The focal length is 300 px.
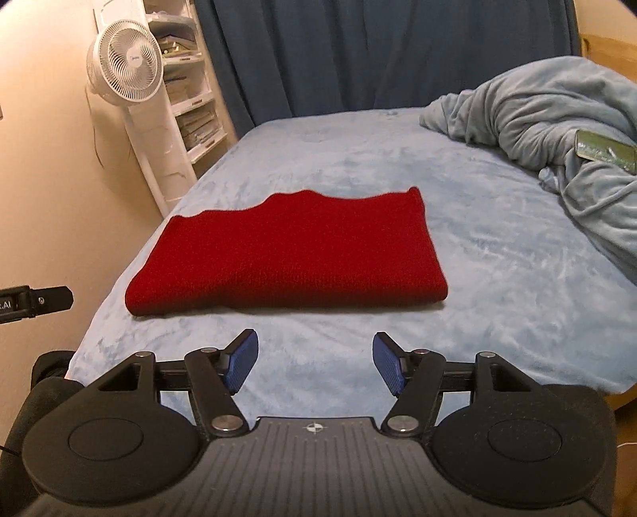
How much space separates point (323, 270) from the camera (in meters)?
0.397

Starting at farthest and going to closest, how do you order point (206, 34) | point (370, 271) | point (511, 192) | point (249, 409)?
1. point (206, 34)
2. point (511, 192)
3. point (370, 271)
4. point (249, 409)

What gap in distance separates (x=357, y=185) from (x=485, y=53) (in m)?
1.202

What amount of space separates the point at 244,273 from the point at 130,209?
1.028m

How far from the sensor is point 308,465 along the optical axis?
0.150 ft

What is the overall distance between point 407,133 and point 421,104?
495 millimetres

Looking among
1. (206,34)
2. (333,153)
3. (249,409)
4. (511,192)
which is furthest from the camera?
(206,34)

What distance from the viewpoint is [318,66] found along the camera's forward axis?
1240 millimetres

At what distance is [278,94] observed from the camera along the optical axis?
134.4cm

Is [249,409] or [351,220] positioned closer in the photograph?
[249,409]

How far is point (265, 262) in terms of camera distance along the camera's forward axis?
0.420 meters

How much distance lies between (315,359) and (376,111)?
1303 mm

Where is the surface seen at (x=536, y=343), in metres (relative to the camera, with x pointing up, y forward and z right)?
(-0.096, 0.291, 0.274)

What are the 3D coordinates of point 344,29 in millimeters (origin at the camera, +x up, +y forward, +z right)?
(1152, 1108, 134)

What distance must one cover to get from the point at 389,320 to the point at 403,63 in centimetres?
136.5

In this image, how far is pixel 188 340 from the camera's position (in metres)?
0.379

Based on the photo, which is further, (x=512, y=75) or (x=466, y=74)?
(x=466, y=74)

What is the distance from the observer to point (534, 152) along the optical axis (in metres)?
0.569

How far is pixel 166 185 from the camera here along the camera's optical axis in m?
1.210

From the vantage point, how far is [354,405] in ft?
0.972

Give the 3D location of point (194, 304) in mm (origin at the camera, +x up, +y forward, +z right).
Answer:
(-53, 405, -178)

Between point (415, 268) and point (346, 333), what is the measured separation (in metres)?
0.124

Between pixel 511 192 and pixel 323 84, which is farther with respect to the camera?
pixel 323 84
